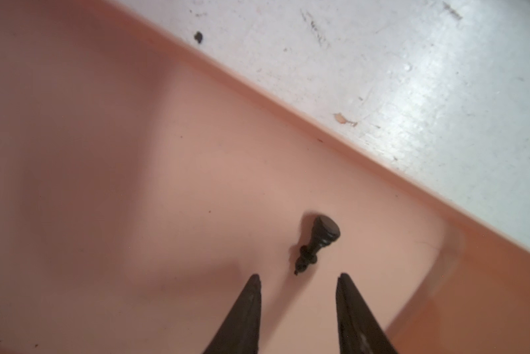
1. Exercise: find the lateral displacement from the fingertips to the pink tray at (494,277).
Right by 88 mm
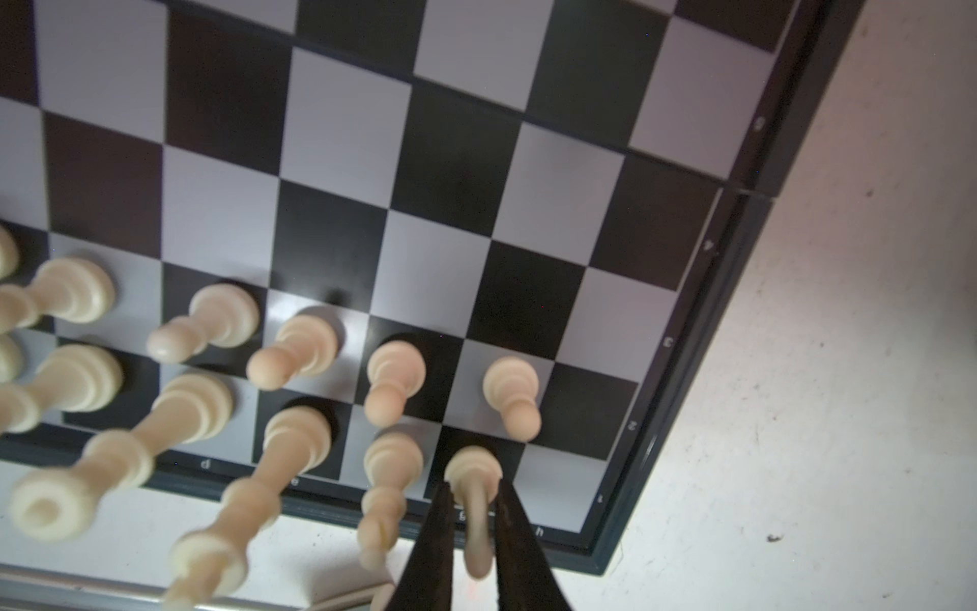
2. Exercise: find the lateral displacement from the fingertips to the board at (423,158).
Left by 11 mm
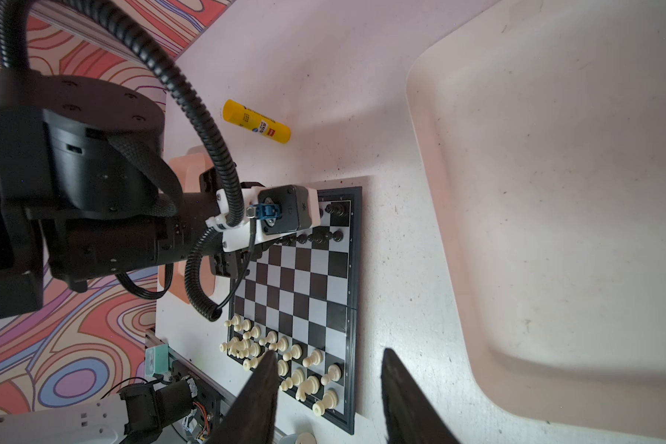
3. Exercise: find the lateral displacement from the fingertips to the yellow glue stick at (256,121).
Left by 88 mm
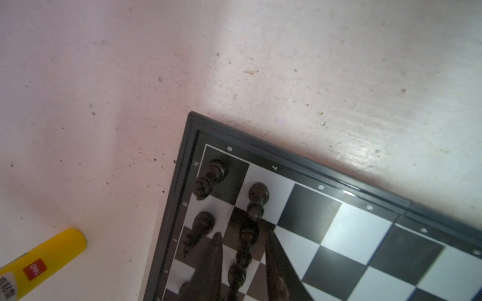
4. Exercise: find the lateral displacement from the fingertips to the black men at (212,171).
Left by 16 mm
